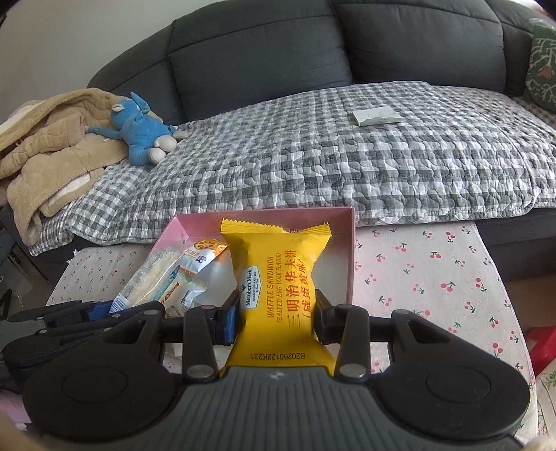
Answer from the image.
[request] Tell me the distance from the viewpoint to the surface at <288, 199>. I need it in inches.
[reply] 13.3
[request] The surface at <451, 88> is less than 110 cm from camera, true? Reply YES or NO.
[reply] YES
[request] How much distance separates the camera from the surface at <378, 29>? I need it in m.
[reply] 0.523
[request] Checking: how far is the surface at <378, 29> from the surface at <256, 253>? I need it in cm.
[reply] 78.7
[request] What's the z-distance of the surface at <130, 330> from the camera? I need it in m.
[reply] 0.074
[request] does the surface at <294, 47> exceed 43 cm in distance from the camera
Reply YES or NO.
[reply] YES
